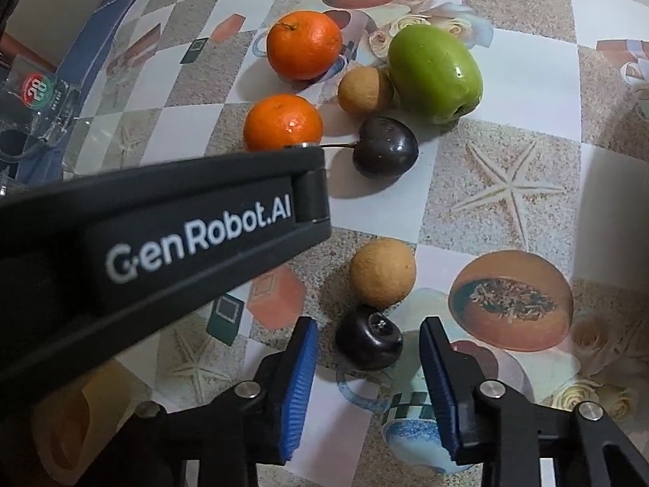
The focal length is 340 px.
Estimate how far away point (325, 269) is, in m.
0.15
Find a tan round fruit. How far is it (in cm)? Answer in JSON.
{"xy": [383, 264], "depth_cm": 11.9}
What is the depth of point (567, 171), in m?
0.12
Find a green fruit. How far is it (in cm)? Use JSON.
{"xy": [435, 75], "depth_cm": 11.5}
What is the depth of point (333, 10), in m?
0.17
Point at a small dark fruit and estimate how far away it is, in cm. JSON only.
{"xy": [367, 339], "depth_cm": 11.6}
